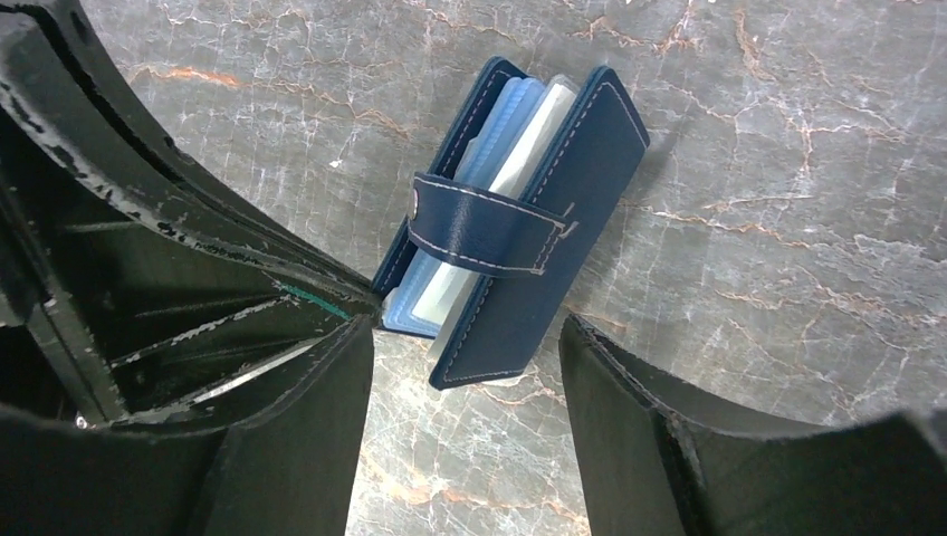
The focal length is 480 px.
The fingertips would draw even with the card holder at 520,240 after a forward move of 10 mm.
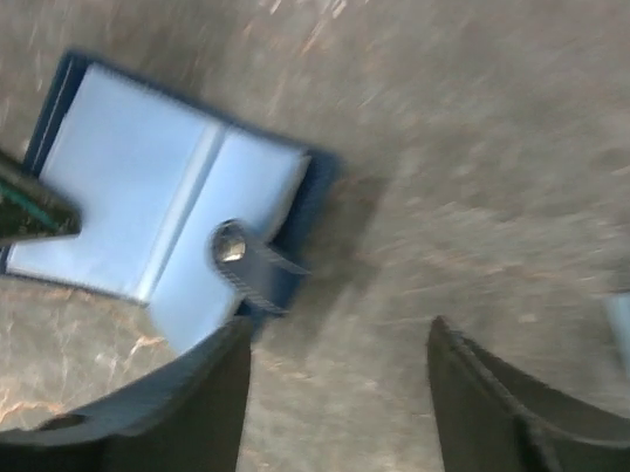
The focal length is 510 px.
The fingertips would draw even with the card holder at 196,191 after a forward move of 88 mm.
